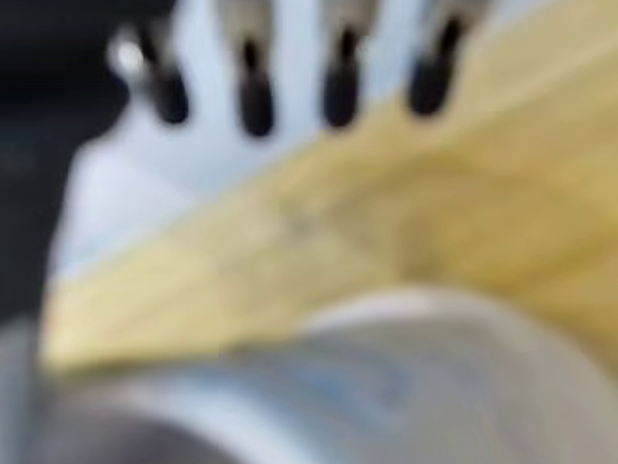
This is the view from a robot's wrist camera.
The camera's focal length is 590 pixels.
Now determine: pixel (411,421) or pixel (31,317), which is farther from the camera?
Pixel (411,421)
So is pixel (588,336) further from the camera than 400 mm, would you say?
No
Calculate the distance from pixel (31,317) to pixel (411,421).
60 mm
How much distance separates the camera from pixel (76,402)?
96 mm
